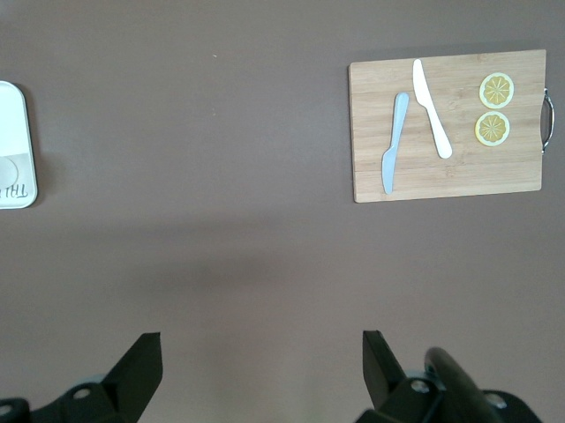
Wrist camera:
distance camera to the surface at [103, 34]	0.581 m
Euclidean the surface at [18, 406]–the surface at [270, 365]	0.614 m
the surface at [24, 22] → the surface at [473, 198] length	0.842 m
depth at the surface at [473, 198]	0.615 m
